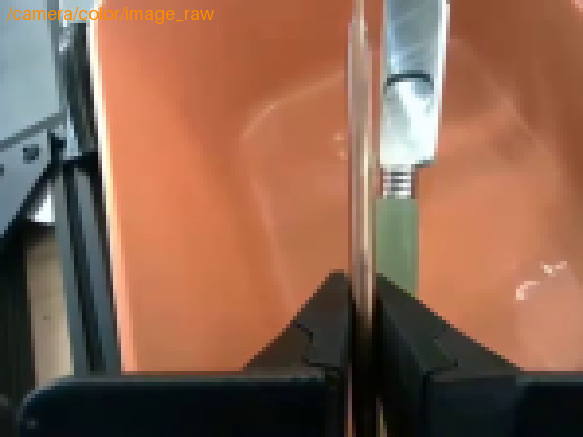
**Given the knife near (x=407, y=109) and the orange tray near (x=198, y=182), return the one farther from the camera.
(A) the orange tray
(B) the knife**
A

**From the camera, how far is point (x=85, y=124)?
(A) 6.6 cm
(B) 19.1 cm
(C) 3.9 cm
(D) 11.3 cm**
B

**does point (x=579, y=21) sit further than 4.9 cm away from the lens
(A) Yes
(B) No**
A

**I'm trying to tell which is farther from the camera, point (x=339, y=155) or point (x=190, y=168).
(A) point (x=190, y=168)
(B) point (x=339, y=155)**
B

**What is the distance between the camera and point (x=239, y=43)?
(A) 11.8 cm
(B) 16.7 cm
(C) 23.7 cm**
B

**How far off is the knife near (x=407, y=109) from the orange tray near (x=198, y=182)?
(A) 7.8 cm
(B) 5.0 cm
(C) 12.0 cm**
A

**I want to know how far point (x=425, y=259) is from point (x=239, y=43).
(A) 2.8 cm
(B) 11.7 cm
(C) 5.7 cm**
B

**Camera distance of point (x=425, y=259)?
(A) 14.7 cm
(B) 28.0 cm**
A

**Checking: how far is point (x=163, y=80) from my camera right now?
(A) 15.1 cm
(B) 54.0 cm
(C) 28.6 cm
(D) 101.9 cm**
A

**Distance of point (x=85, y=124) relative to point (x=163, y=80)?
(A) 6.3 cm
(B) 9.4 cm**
A

